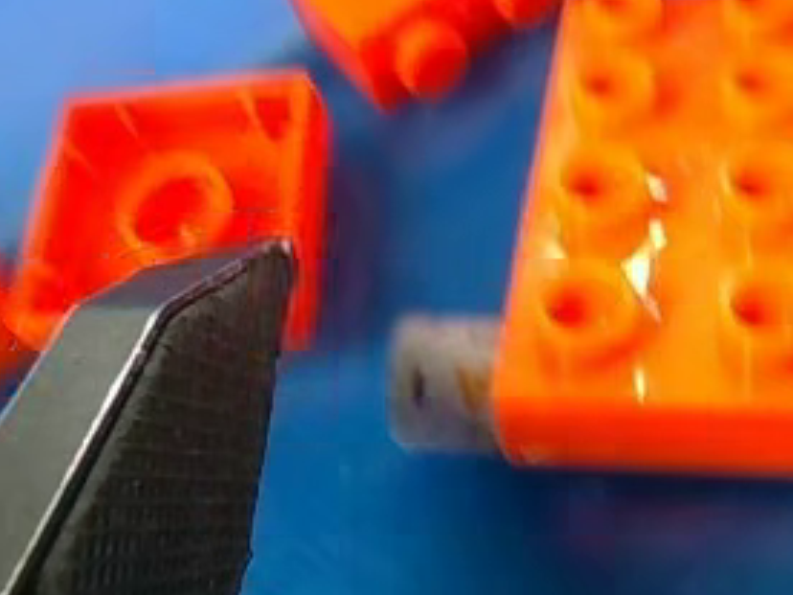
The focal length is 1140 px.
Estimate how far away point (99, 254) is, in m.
0.13
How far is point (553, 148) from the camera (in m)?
0.12
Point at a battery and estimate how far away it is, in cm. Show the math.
Position in the image: (438, 386)
Edges: (443, 317), (443, 452)
Size in pixels = 452 − 317 = 135 px
Actual size ≈ 1.4 cm
Distance from the camera = focal length × actual size / size in pixels = 1140 × 1.4 / 135 = 11.8 cm
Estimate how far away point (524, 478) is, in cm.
11.7
